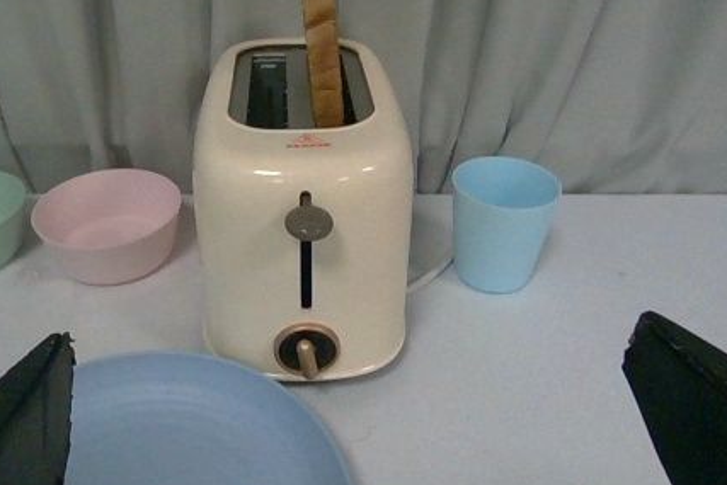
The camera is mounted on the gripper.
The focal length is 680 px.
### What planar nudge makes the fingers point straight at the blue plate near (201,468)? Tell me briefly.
Just 4.6 centimetres left and 25.7 centimetres down.

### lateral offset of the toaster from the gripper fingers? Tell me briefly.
Looks like 1.7 centimetres left.

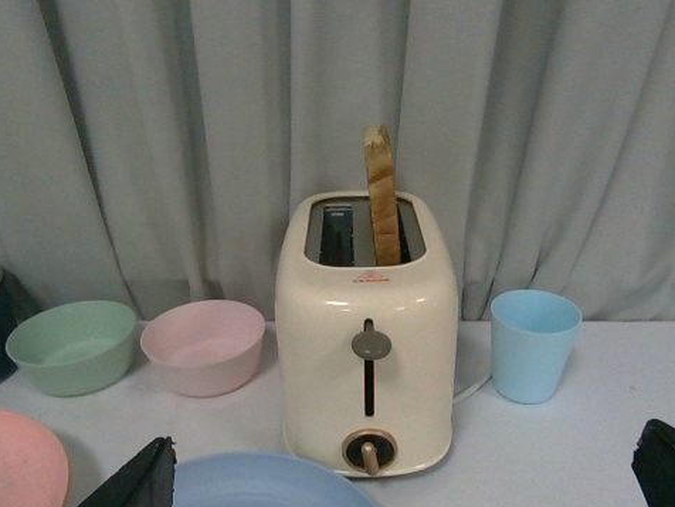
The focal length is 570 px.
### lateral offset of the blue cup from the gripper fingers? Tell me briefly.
Looks like 15.4 centimetres right.

